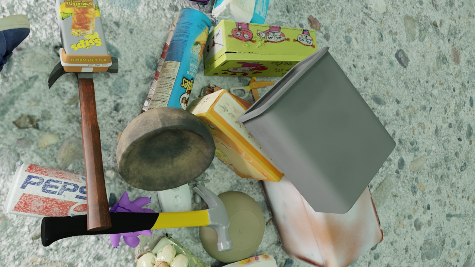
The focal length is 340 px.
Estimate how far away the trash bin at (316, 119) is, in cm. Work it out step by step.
Edge pixels: (275, 83), (365, 189)
Physical span across the view ≈ 24.3 cm
Apparent span = √((365 − 275)² + (189 − 83)²) = 139 px
Depth = focal length × physical span ÷ apparent span = 340 × 24.3 ÷ 139 = 59.4 cm
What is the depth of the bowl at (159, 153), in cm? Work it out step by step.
Edge pixels: (116, 148), (215, 148)
Physical span across the view ≈ 16.8 cm
Apparent span = 215 − 116 = 99 px
Depth = focal length × physical span ÷ apparent span = 340 × 16.8 ÷ 99 = 57.7 cm
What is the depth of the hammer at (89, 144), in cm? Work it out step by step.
Edge pixels: (111, 57), (103, 230)
Physical span across the view ≈ 27.3 cm
Apparent span = √((111 − 103)² + (230 − 57)²) = 173 px
Depth = focal length × physical span ÷ apparent span = 340 × 27.3 ÷ 173 = 53.7 cm
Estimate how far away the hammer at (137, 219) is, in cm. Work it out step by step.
Edge pixels: (42, 218), (229, 223)
Physical span across the view ≈ 31.1 cm
Apparent span = √((229 − 42)² + (223 − 218)²) = 187 px
Depth = focal length × physical span ÷ apparent span = 340 × 31.1 ÷ 187 = 56.5 cm
